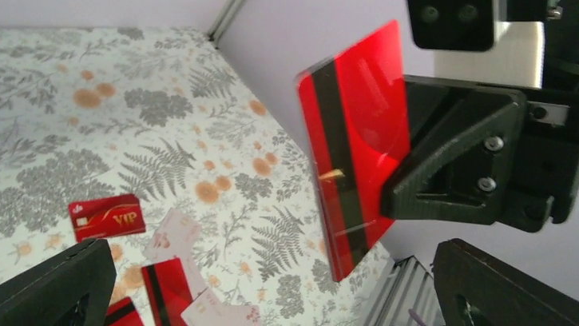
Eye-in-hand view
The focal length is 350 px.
### is the red card seen at x=108, y=217 thinner than 2.8 centimeters across
no

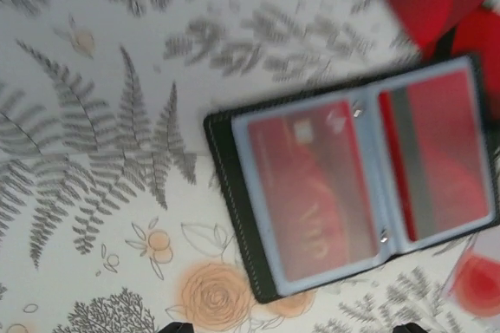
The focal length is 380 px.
### is the card holder seen at x=354, y=168 thinner than 20 centimeters across
yes

